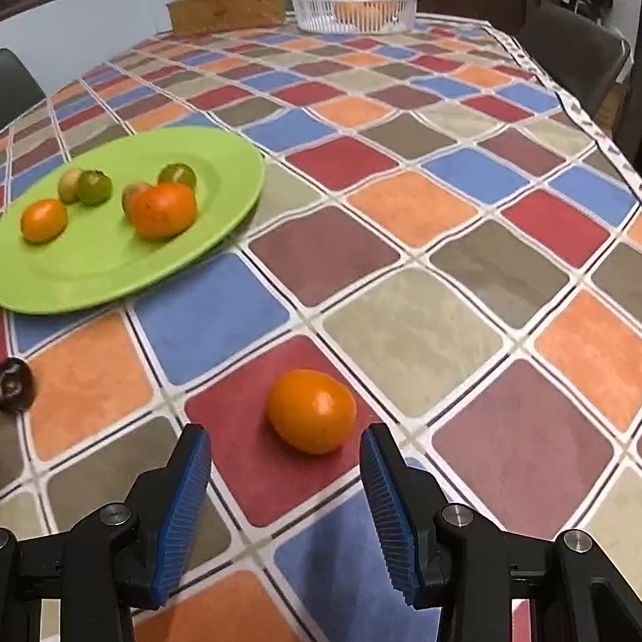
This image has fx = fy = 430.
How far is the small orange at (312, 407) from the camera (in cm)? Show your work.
Actual size ≈ 3.0 cm
Endpoints: (293, 446), (329, 375)
Apparent size = √((329 - 293)² + (446 - 375)²) = 80 px
Depth = focal length · actual size / apparent size = 430 · 3.0 / 80 = 16.1 cm
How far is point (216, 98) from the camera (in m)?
0.444
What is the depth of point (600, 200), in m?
0.259
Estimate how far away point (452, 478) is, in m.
0.149
